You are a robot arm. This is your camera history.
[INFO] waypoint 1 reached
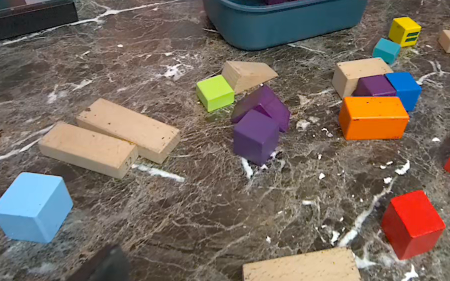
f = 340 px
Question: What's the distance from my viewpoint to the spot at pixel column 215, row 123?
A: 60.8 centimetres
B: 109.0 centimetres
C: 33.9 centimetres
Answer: C

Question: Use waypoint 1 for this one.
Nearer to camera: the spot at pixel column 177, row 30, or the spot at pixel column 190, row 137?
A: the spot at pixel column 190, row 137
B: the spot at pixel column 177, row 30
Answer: A

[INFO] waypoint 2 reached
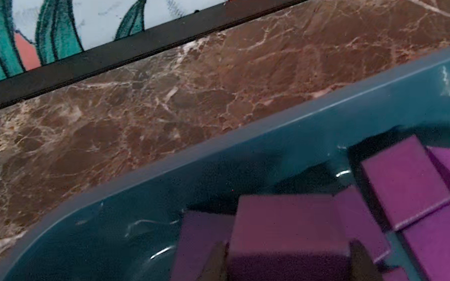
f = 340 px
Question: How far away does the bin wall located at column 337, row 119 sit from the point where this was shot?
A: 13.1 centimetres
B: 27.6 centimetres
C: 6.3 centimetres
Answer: A

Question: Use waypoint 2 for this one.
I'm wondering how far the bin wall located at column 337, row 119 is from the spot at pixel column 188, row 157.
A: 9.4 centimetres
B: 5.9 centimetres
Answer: B

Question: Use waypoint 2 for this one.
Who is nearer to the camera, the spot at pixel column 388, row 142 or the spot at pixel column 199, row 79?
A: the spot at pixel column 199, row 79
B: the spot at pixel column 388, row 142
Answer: B

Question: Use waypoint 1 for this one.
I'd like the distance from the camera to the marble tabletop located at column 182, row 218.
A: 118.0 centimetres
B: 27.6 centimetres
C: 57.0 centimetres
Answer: B

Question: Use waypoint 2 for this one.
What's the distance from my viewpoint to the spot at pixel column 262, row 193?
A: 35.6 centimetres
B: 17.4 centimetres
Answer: B

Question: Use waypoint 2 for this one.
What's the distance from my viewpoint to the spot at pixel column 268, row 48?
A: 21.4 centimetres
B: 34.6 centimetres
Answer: A

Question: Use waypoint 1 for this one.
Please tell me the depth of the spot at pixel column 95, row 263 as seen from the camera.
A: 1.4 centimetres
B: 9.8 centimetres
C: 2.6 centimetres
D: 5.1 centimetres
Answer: B

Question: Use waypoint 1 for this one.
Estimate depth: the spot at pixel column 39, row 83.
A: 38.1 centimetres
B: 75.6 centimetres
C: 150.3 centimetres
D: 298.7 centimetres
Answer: A

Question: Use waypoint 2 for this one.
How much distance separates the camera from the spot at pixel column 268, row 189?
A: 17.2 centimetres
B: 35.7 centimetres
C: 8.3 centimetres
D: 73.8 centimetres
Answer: A

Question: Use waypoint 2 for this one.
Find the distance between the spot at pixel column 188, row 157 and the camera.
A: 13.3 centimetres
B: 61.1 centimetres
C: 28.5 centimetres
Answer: A

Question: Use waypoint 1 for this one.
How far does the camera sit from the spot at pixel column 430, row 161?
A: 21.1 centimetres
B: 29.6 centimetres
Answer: B

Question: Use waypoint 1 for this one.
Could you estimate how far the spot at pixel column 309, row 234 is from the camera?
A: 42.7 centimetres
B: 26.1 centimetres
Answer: B

